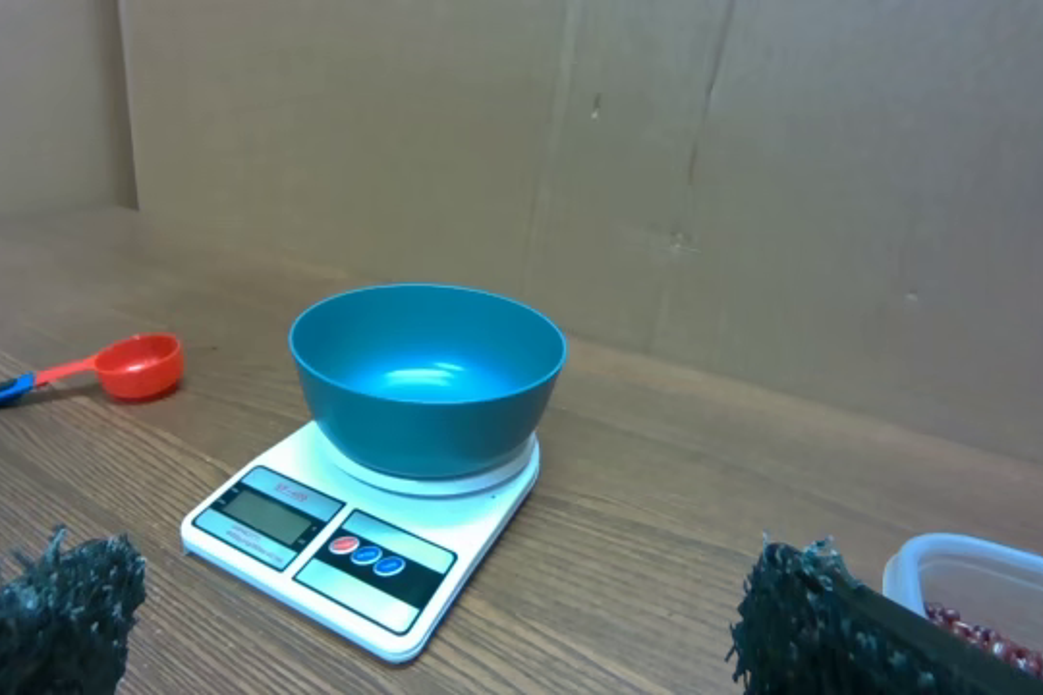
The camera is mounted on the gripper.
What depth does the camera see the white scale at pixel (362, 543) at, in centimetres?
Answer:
approx. 33.3 centimetres
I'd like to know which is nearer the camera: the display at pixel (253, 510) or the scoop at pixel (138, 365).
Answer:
the display
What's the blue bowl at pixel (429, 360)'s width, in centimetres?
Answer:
approx. 13.6 centimetres
